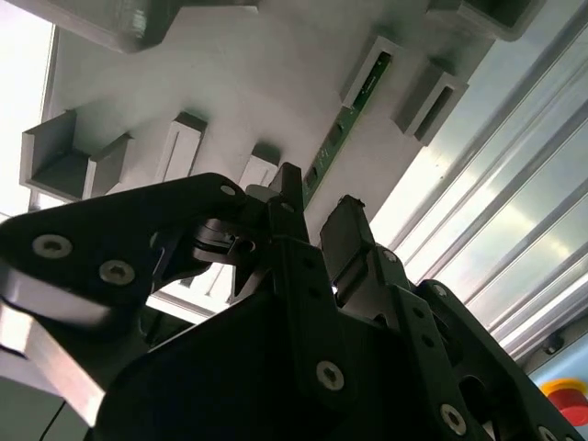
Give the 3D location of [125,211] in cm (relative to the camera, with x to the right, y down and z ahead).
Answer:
(-3.9, -0.1, 8.5)

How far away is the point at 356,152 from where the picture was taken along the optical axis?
0.216 m

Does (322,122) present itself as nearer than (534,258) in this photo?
Yes

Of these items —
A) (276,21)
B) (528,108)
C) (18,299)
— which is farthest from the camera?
(528,108)

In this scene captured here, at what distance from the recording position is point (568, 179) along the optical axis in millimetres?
227

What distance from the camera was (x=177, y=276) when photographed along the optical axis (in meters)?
0.100

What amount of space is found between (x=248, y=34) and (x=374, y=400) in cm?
17.7

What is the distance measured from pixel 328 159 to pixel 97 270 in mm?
160

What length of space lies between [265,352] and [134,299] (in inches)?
1.07

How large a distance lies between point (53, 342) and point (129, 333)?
0.012 metres

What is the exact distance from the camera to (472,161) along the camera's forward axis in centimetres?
22.4

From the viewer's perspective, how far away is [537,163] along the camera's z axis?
0.222m

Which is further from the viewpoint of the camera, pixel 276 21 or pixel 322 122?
pixel 322 122

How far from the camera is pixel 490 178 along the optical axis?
0.229 meters

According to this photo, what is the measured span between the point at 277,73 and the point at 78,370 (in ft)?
0.559

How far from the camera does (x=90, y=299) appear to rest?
63 mm

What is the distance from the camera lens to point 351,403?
0.203 ft

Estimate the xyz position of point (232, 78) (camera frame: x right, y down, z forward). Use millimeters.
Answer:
(-32, -76, 197)

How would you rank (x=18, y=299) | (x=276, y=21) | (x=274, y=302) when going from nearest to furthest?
(x=18, y=299), (x=274, y=302), (x=276, y=21)

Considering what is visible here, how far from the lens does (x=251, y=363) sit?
2.72 inches

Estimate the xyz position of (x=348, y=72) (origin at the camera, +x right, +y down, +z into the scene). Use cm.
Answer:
(3.0, -7.7, 19.2)

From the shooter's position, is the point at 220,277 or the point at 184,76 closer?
the point at 184,76

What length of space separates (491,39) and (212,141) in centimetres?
15.9
